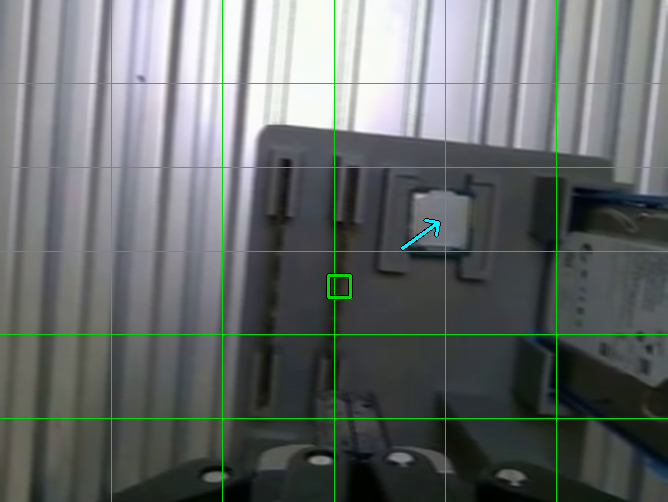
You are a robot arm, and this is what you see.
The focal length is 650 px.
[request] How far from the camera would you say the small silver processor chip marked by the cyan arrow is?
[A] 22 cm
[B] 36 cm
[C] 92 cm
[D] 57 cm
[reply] B
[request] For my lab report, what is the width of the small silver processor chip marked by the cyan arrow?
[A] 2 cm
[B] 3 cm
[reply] B
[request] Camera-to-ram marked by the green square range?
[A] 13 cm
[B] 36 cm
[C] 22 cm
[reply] B
